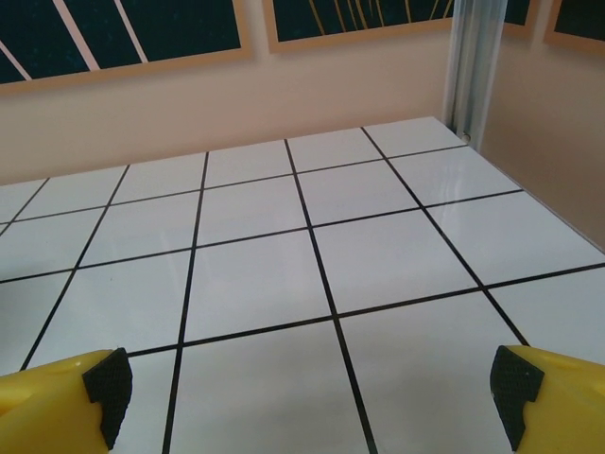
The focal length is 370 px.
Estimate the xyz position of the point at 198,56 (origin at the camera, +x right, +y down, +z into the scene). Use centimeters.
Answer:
(-11.7, -19.8, 42.1)

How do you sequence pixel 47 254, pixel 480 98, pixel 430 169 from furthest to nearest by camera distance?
pixel 480 98
pixel 430 169
pixel 47 254

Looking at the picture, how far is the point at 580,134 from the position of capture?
1.077ft

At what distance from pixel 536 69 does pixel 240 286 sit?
363 millimetres

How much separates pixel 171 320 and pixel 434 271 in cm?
18.6

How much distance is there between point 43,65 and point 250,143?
0.24 m

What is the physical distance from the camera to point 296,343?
0.23 metres

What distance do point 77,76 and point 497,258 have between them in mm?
460

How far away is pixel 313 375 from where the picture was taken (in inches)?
8.24

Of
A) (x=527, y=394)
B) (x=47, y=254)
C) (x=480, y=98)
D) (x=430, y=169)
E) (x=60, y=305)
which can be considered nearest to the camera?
(x=527, y=394)

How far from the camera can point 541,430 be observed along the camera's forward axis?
7.5cm

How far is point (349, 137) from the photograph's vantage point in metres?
0.46

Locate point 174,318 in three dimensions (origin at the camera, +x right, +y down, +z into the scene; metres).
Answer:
(-0.087, 0.060, 0.255)

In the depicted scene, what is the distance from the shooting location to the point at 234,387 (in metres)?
0.21

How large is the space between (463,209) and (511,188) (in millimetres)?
59

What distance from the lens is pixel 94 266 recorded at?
1.019 ft

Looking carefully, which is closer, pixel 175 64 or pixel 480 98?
pixel 175 64

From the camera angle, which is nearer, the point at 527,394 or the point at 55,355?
the point at 527,394

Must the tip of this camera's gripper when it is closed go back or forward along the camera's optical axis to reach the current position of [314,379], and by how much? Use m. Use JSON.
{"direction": "forward", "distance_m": 0.114}

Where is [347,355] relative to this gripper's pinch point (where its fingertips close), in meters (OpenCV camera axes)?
(0.024, 0.038, 0.125)

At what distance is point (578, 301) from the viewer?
0.23 m

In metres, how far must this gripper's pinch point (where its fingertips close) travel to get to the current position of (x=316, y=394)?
0.12

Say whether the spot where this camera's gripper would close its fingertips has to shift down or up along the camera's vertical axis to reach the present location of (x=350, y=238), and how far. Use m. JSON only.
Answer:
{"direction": "up", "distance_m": 0.028}

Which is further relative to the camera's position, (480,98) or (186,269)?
(480,98)

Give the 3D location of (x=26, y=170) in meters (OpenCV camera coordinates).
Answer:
(-0.345, -0.075, 0.463)

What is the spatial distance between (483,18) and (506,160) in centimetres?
16.3

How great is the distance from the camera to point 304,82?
453 millimetres
